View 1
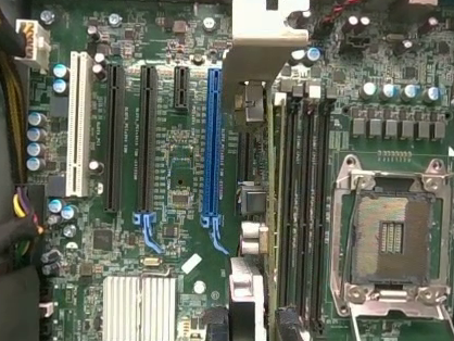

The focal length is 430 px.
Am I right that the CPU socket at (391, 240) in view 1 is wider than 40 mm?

Yes.

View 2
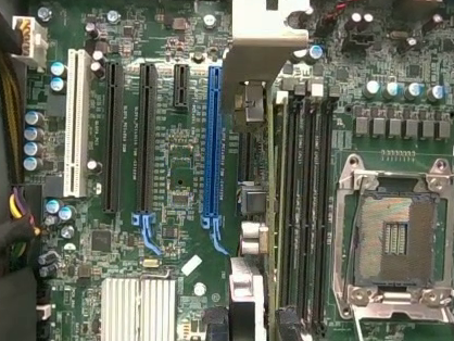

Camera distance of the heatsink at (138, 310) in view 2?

Roughly 261 mm.

